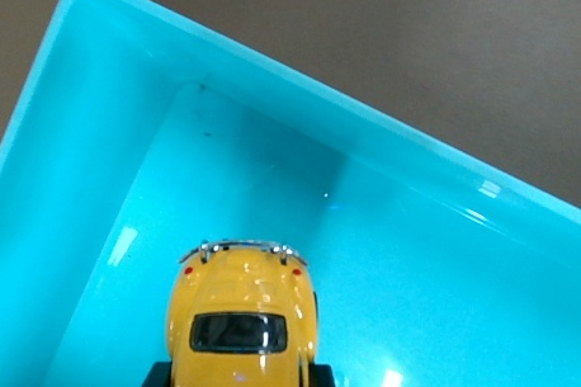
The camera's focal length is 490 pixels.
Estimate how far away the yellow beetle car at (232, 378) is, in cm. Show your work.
Actual size ≈ 3.9 cm
Edge pixels: (171, 378), (308, 379)
Size in the image = √((308 - 171)² + (379 - 378)²) = 137 px
Depth = focal length · actual size / size in the image = 490 · 3.9 / 137 = 13.9 cm
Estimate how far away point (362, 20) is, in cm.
25.4
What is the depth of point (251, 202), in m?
0.27
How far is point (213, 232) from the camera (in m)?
0.27
